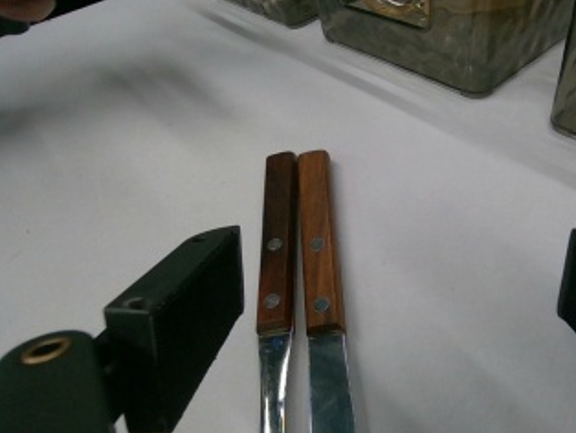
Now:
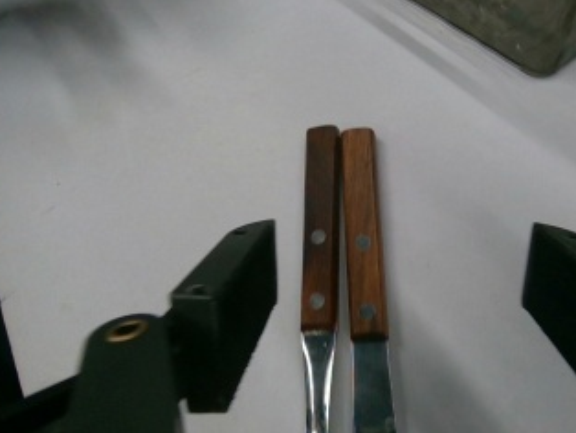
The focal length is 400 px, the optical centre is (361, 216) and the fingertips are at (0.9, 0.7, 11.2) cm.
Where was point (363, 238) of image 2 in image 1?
[318, 241]
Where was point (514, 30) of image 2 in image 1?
[451, 63]
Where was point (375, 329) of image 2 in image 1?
[329, 320]
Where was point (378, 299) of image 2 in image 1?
[333, 293]
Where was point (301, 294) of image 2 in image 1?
[258, 296]
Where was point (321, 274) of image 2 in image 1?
[277, 276]
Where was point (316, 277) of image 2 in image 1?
[272, 280]
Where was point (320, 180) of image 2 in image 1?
[277, 197]
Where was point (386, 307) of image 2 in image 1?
[342, 302]
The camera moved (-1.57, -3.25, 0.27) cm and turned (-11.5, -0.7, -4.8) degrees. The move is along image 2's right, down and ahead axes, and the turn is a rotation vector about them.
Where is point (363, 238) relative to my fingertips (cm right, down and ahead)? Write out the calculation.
Match in image 1: (318, 241)
Lens distortion: small
With the camera's turn undone = (318, 241) rotated by (11.5, 0.7, 4.8) degrees = (324, 157)
Parallax in y = 157 - 238 = -81 px
Pixels from centre = 157 - 216 = -59 px
Depth = (focal length × move down - pixels from centre × move ahead) / parallax = (400 × (-3.25) - (-59) × 0.27) / (-81) = (-1300 - (-15.93)) / (-81) = -1284.07 / (-81) = 15.9 cm
Right of the camera = (x - centre x) × depth / focal length = (363 - 361) × 15.9 / 400 = 0.1 cm
Down from the camera = (y - centre y) × depth / focal length = (238 - 216) × 15.9 / 400 = 0.9 cm
From the fingertips = (right, down, depth) - fingertips = (0.1, 0.9, 15.9) - (0.9, 0.7, 11.2) = (-0.8, 0.2, 4.7) cm
Between the fingers? no
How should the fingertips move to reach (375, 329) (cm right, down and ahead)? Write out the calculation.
Match in image 1: (329, 320)
Lens distortion: small
With the camera's turn undone = (329, 320) rotated by (11.5, 0.7, 4.8) degrees = (330, 235)
Parallax in y = 235 - 329 = -94 px
Pixels from centre = 235 - 216 = 19 px
Depth = (focal length × move down - pixels from centre × move ahead) / parallax = (400 × (-3.25) - 19 × 0.27) / (-94) = (-1300 - 5.13) / (-94) = -1305.13 / (-94) = 13.9 cm
Right of the camera = (x - centre x) × depth / focal length = (375 - 361) × 13.9 / 400 = 0.5 cm
Down from the camera = (y - centre y) × depth / focal length = (329 - 216) × 13.9 / 400 = 3.9 cm
From the fingertips = (right, down, depth) - fingertips = (0.5, 3.9, 13.9) - (0.9, 0.7, 11.2) = (-0.4, 3.2, 2.7) cm
Between the fingers? no
